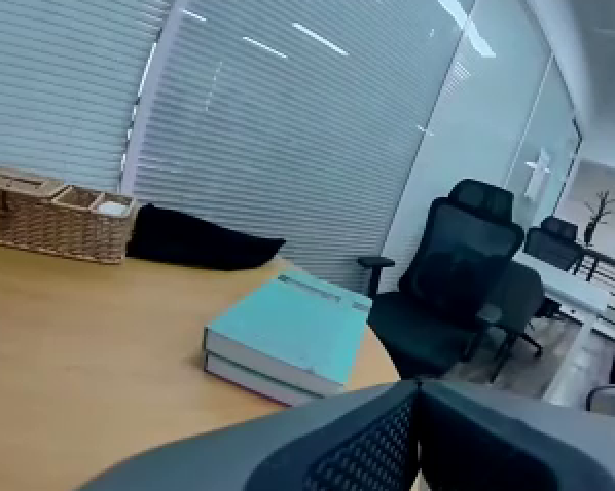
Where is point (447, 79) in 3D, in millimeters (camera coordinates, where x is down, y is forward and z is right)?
(-780, 1215, 600)

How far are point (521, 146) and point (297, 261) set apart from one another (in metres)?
1.879

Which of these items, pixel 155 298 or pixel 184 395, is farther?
pixel 155 298

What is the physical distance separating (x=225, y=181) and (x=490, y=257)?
116.0cm

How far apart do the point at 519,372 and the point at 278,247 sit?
197.8 cm

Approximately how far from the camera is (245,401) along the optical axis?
345 mm

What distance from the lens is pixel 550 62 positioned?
1.630 meters

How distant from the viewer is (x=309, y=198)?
114.5cm

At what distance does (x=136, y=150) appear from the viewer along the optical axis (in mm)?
805

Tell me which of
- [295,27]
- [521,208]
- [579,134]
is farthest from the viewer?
[579,134]

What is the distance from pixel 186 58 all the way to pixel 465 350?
1.393m

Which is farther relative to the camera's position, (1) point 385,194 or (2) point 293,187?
(1) point 385,194

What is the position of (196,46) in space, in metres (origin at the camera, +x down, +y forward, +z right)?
(-0.513, 0.765, -0.321)

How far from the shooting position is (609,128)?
2358 millimetres

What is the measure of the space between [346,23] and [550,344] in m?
2.961

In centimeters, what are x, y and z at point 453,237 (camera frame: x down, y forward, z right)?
(-3.8, 140.6, 70.7)

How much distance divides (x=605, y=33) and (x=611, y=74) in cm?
94.8

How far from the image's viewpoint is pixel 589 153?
8.584 ft

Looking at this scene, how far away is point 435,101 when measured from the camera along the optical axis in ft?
4.076

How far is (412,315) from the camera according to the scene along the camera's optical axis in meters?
1.342

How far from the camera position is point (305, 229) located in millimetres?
1193

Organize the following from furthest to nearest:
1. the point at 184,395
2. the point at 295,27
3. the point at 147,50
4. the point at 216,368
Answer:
the point at 295,27
the point at 147,50
the point at 216,368
the point at 184,395

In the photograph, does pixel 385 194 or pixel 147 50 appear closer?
pixel 147 50
